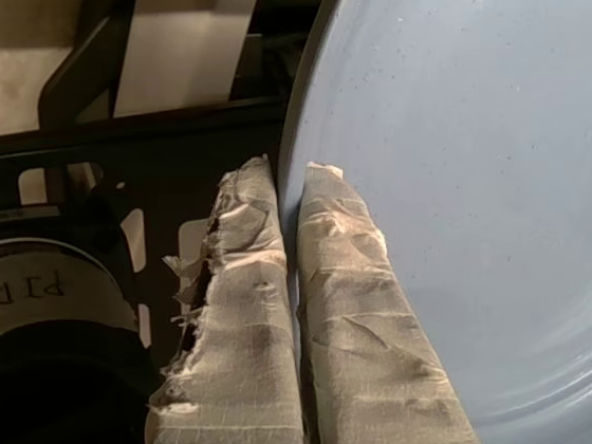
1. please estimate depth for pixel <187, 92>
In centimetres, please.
~50.3 cm
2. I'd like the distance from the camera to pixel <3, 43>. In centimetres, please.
~64.3 cm
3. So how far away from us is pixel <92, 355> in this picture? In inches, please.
~8.3 in
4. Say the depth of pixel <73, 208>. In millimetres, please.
~271 mm
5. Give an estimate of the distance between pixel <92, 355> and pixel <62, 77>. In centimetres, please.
~32.8 cm
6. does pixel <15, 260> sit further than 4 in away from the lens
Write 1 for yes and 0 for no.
1
